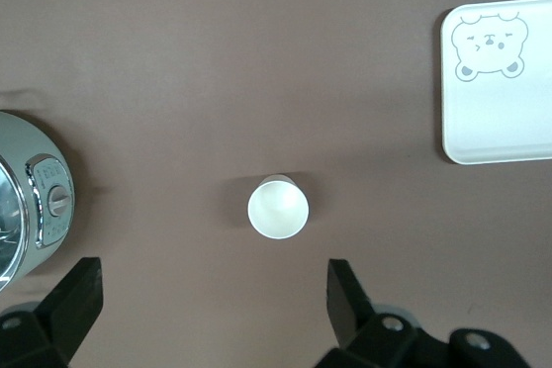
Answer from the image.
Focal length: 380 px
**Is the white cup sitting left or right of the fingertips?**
right

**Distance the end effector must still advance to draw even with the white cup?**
about 13.6 inches

